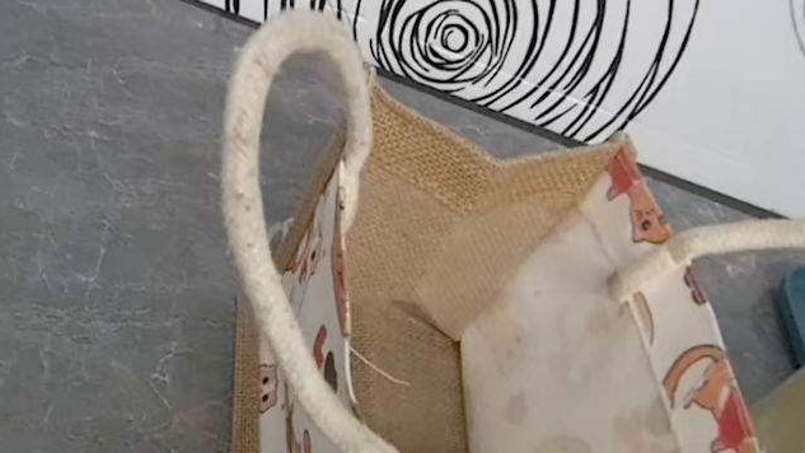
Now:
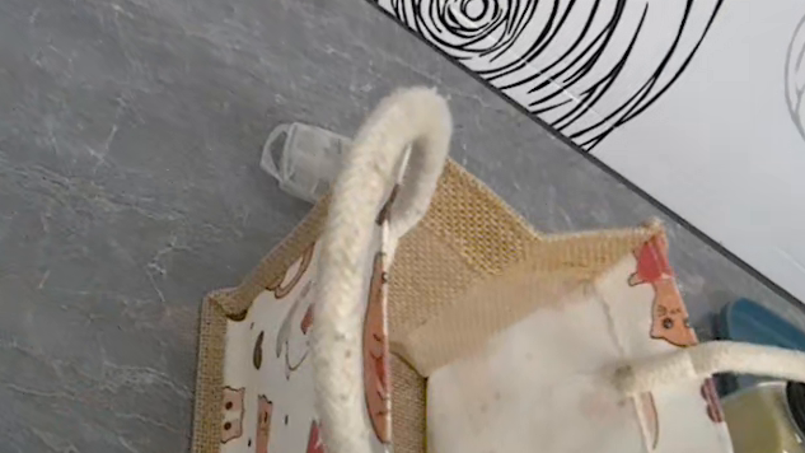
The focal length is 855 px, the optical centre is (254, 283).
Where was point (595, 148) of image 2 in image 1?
[615, 145]
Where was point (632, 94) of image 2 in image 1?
[638, 84]
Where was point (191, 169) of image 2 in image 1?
[183, 272]
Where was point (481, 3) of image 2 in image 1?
[461, 34]
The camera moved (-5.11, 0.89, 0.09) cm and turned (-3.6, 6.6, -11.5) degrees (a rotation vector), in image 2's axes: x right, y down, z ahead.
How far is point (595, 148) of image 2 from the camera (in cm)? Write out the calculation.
Match in image 1: (615, 145)
Lens distortion: small, but non-square pixels can throw off triangulation
Estimated depth ≈ 66.8 cm
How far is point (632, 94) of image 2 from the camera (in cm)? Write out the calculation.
Match in image 1: (638, 84)
Lens distortion: small, but non-square pixels can throw off triangulation
Estimated depth ≈ 63.1 cm
